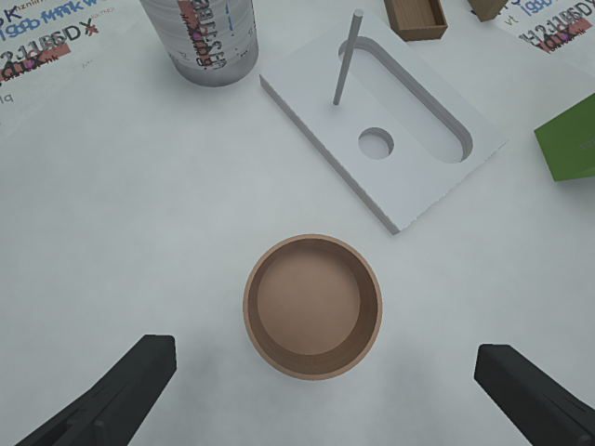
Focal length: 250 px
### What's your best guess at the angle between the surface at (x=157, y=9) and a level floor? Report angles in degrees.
approximately 89 degrees

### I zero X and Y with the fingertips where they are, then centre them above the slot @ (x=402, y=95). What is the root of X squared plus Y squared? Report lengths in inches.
approximately 6.2 inches

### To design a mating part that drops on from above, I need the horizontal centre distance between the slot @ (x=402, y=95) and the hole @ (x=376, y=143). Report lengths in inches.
approximately 1.6 inches

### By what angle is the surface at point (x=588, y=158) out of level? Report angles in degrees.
approximately 90 degrees

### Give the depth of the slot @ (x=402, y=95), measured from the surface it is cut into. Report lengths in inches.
approximately 0.4 inches

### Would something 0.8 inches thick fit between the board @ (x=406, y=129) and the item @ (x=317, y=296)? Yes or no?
yes

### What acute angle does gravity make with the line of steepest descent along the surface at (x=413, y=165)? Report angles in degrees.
approximately 90 degrees

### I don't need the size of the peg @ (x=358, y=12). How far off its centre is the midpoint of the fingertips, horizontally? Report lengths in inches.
approximately 5.5 inches

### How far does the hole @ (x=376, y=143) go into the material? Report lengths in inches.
approximately 0.3 inches

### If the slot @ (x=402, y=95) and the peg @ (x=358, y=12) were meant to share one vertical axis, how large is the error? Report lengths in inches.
approximately 1.8 inches

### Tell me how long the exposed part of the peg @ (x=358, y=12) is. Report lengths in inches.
approximately 2.2 inches

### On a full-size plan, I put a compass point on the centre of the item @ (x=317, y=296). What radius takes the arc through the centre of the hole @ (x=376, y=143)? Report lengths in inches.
approximately 4.1 inches

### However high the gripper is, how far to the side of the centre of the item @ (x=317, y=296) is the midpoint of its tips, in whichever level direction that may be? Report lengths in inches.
approximately 0.6 inches

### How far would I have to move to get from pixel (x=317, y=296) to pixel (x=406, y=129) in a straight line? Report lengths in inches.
approximately 5.0 inches

